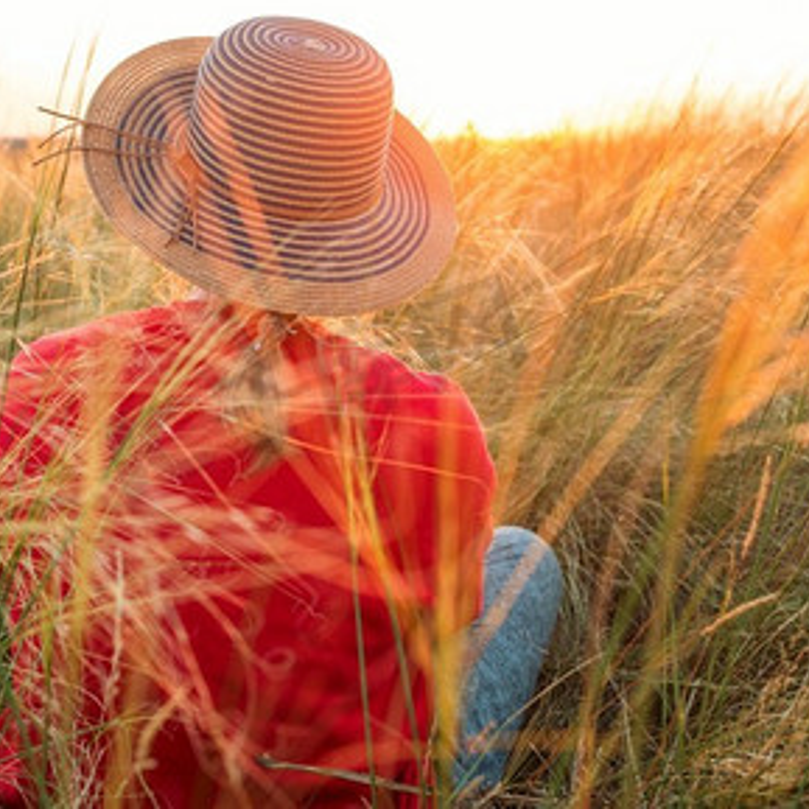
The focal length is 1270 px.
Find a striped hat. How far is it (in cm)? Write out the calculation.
Position in the image: (270, 169)
Endpoints: (93, 99), (452, 242)
Size in pixels = sqrt((452 - 93)**2 + (242 - 99)**2) = 386 px
Actual size ~ 34.2 cm
Distance = focal length * actual size / size in pixels = 1270 * 34.2 / 386 = 112.5 cm
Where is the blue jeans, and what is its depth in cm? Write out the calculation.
Position in the image: (505, 650)
Endpoints: (477, 782), (530, 533)
Size in pixels = sqrt((530 - 477)**2 + (782 - 533)**2) = 255 px
Actual size ~ 28.3 cm
Distance = focal length * actual size / size in pixels = 1270 * 28.3 / 255 = 140.9 cm
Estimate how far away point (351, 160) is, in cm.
112.5
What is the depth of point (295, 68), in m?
1.088
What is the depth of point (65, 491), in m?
0.907
